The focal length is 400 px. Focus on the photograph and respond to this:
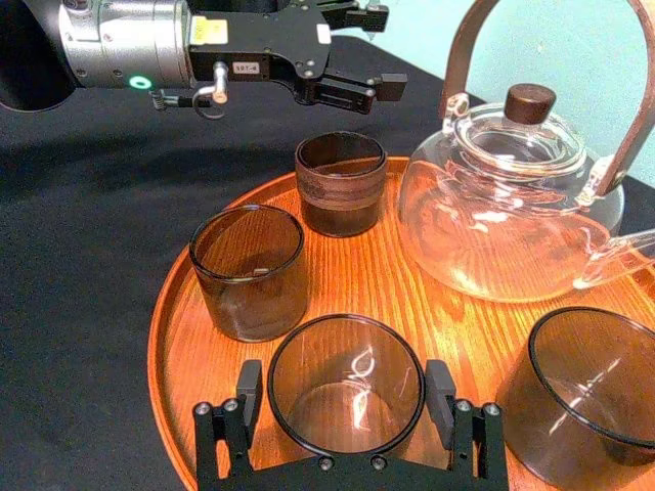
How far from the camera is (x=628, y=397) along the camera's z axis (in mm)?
196

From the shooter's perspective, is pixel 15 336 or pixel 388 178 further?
pixel 388 178

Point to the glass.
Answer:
[346,385]

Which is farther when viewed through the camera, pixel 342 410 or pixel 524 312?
pixel 524 312

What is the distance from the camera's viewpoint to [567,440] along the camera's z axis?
165 mm

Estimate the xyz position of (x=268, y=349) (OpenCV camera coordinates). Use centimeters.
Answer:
(-3.8, 6.0, 24.9)

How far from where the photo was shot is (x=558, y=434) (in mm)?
167

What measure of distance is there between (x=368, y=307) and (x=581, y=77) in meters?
0.353

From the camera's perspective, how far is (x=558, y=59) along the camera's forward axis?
0.434 meters

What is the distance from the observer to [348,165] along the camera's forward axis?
1.134ft

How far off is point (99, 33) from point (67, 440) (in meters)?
0.244

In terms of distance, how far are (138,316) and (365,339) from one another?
16.8 centimetres

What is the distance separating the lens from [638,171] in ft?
1.297

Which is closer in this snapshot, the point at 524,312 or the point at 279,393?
the point at 279,393

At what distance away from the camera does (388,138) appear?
1.506 feet

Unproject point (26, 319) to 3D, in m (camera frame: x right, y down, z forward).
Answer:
(-0.207, 0.046, 0.272)

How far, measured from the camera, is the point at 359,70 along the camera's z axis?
0.636 metres

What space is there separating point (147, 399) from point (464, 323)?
0.648ft
